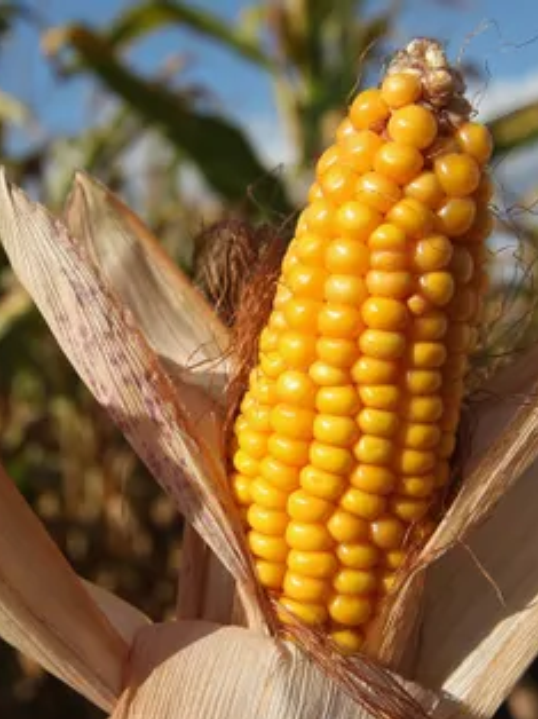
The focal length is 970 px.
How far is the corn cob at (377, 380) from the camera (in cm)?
19.2
